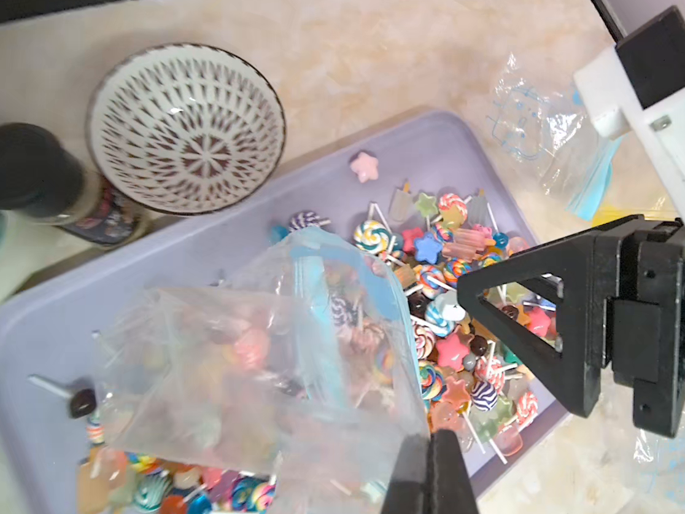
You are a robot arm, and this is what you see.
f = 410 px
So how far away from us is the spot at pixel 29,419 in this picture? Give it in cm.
29.7 centimeters

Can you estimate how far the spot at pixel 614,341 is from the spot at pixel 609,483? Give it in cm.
25.4 centimeters

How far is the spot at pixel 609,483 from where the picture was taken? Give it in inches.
12.5 inches

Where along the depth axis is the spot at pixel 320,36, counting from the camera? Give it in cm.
37.6 centimeters

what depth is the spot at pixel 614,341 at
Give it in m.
0.146 meters

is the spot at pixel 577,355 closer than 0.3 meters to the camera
Yep

